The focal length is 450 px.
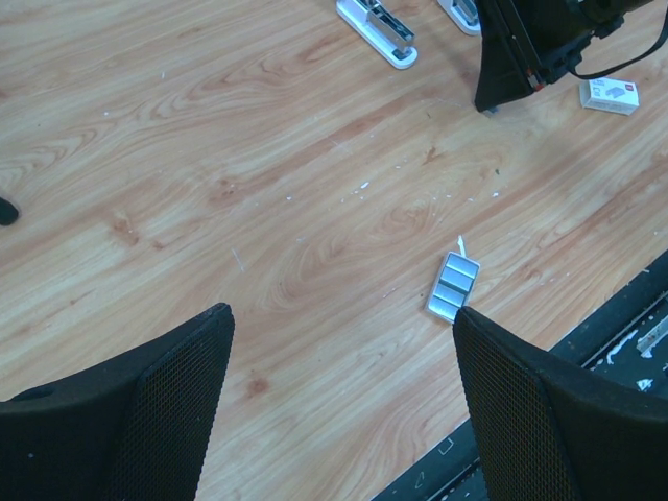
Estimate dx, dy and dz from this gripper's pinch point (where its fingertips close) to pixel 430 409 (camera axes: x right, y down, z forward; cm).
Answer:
(7.4, 10.6, 20.3)

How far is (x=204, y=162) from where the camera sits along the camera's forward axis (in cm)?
40.5

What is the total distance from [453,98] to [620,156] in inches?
7.22

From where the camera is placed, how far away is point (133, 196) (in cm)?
38.7

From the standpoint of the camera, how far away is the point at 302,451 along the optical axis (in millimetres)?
333

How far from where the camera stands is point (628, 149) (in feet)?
1.510

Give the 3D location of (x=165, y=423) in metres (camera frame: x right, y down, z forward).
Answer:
(-0.036, 0.036, 0.095)

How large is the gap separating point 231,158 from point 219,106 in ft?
0.184

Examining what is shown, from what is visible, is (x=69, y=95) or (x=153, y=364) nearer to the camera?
(x=153, y=364)

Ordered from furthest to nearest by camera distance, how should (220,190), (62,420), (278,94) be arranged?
(278,94) → (220,190) → (62,420)

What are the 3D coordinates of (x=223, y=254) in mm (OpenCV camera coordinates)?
(-92, 3, 378)

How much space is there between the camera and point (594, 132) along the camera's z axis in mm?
463

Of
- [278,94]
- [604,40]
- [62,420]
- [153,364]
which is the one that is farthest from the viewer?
[604,40]

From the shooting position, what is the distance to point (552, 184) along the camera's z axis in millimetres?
436

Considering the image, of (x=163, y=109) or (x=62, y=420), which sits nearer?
(x=62, y=420)

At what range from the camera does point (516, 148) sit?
1.461 feet

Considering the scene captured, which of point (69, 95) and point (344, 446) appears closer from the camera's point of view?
point (344, 446)

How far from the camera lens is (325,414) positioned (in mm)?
344

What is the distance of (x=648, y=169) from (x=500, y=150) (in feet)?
0.530

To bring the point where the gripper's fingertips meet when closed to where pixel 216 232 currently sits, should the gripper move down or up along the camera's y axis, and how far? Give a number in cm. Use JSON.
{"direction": "up", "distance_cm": 3.5}

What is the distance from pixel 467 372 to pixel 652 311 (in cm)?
37.2

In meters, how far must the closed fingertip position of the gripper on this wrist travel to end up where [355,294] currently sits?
0.230

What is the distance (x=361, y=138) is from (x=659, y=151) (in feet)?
1.044

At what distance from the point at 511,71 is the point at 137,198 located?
342 millimetres

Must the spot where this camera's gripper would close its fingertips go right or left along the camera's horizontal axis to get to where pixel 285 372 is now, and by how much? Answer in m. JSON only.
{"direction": "left", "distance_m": 0.040}

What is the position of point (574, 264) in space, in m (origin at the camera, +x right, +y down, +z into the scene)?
(0.222, 0.013, 0.409)

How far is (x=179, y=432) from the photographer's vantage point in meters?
0.102
